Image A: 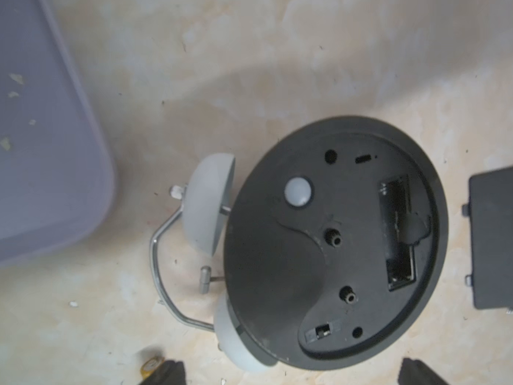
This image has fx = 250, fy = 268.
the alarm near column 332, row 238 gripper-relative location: 2.2 cm right, 3.4 cm up, 3.2 cm forward
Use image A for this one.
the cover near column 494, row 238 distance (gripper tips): 8.5 cm
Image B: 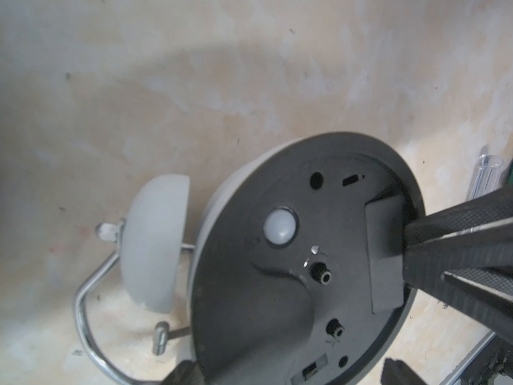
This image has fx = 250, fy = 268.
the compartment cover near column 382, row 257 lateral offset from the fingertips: 4.0 cm right
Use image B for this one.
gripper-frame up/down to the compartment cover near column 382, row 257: 3.2 cm up
